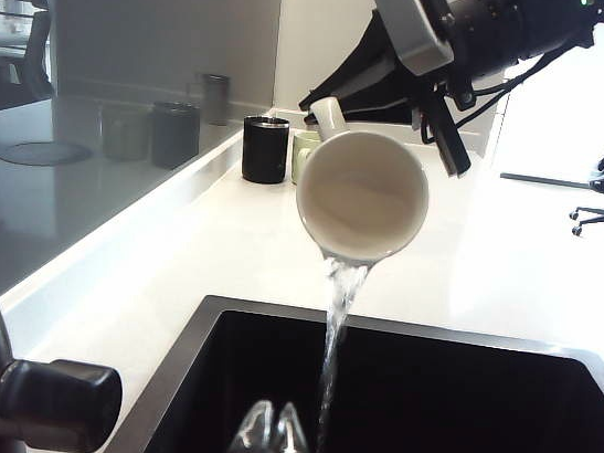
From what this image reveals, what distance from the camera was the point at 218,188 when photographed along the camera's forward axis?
35.19 inches

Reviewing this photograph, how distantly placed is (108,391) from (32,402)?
0.206ft

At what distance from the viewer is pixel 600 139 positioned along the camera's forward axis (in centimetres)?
345.5

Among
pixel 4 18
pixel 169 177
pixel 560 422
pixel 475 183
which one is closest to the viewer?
pixel 4 18

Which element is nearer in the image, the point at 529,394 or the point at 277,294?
the point at 529,394

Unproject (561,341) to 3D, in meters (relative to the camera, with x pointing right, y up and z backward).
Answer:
(0.270, -0.120, -0.512)

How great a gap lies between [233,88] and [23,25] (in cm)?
61.6

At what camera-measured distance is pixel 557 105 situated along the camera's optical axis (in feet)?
11.342

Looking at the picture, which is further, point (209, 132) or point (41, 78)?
point (209, 132)

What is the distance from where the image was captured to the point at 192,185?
78.6 centimetres

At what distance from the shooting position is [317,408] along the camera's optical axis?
20.20 inches

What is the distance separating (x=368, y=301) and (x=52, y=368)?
0.385m

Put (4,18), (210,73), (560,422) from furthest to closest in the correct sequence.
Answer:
(210,73) → (560,422) → (4,18)

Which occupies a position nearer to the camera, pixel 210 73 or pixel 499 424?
pixel 499 424

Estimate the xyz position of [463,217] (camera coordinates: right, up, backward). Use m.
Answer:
(0.283, 0.017, -0.870)

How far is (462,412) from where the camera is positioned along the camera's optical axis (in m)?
0.491

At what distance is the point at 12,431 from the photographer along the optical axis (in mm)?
254

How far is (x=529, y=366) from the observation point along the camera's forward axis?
1.535ft

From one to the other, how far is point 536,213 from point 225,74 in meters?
0.632

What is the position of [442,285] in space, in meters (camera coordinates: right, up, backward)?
(0.173, -0.073, -0.611)

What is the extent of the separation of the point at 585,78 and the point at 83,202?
3.704 metres

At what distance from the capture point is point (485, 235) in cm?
79.3

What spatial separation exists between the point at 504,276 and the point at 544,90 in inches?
130.31
